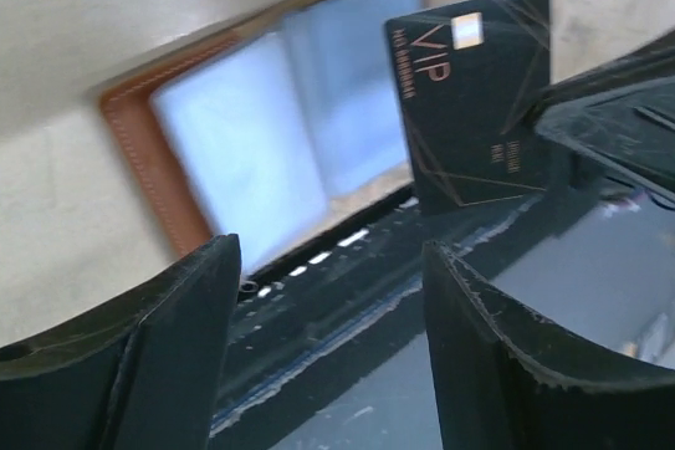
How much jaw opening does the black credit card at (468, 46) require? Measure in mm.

50 mm, roughly.

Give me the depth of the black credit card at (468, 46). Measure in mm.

Around 170 mm.

